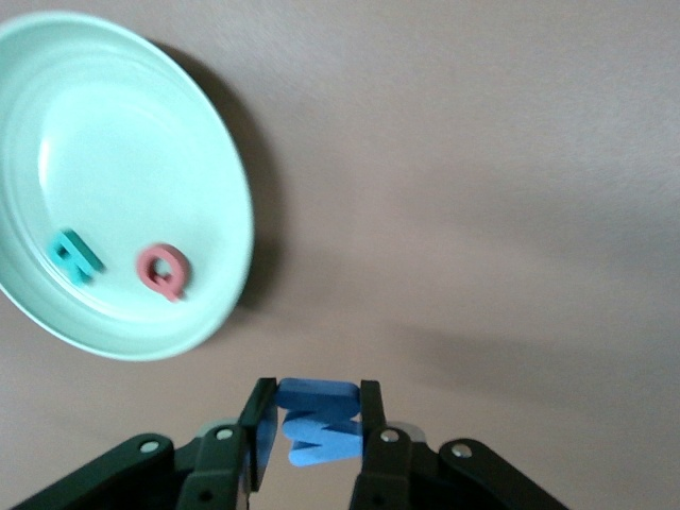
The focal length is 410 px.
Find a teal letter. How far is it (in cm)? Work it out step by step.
Pixel: (77, 255)
Edge pixels: (55, 237), (93, 279)
Size in the image = √((93 − 55)² + (279 − 237)²) = 57 px
Physical size ≈ 3.5 cm
Depth = focal length × physical size / size in the image = 410 × 3.5 / 57 = 25.2 cm
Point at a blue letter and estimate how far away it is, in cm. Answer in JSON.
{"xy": [318, 422], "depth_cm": 15.6}
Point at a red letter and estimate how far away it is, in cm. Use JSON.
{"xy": [164, 270], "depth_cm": 26.5}
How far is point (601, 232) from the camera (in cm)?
21.5
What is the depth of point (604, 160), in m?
0.204
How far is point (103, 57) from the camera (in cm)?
22.5
